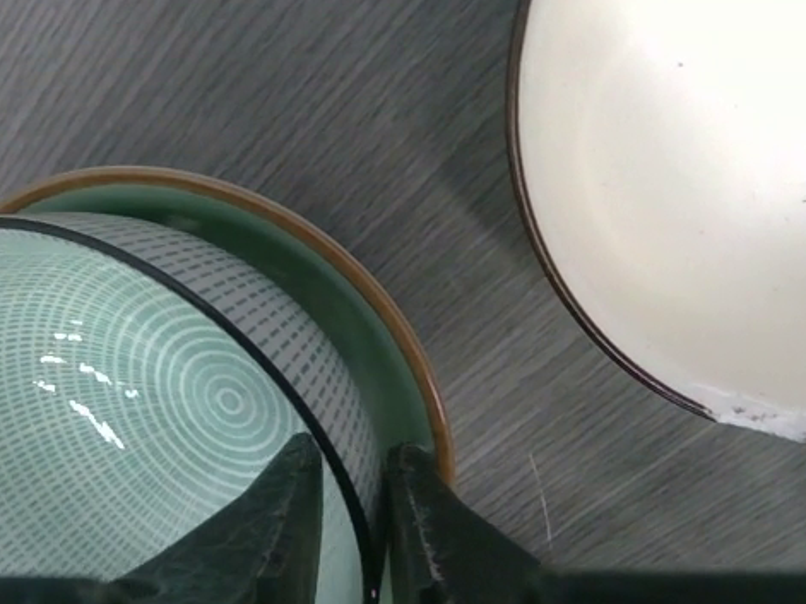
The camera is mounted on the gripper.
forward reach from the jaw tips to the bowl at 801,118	6 centimetres.
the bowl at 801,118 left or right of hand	Right.
